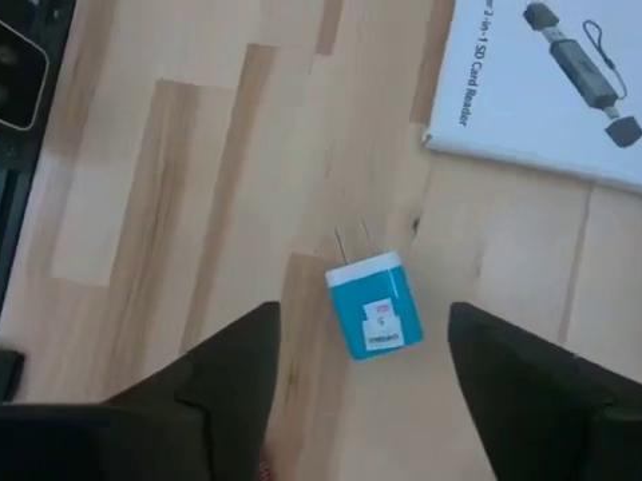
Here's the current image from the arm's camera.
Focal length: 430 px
<question>Tell me how far into the scene the spot at pixel (285, 174) sits, measured from the camera. Report lengths in inches. Return JSON.</question>
<answer>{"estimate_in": 8.5}</answer>
<question>Check whether the distance from the camera to the spot at pixel (499, 166) exceeds 4 inches. Return JSON.</question>
<answer>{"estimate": true}</answer>
<question>How far from the camera would you say the spot at pixel (44, 329) is (inches)? Return JSON.</question>
<answer>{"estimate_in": 8.8}</answer>
<question>In this picture, how far from the camera is the spot at pixel (59, 223) (inches)? Return JSON.</question>
<answer>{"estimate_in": 9.0}</answer>
<question>Estimate the distance from the camera to the spot at pixel (229, 302). Report lengths in inches. Return JSON.</question>
<answer>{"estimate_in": 8.5}</answer>
<question>Work out which of the spot at pixel (348, 303) and the spot at pixel (411, 197) is closer to the camera. Return JSON.</question>
<answer>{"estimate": "spot at pixel (348, 303)"}</answer>
